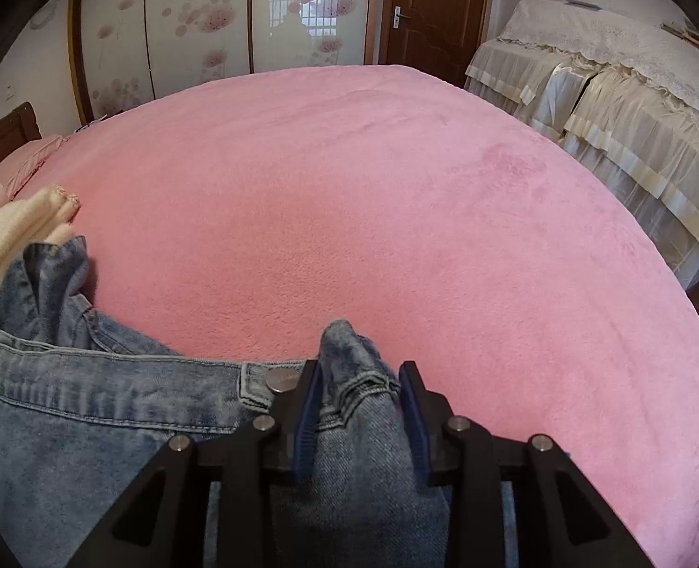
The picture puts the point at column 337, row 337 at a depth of 108 mm.
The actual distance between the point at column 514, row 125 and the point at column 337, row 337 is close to 531 mm.
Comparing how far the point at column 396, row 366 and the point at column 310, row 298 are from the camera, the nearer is the point at column 396, row 366.
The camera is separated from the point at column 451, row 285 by 156 mm.
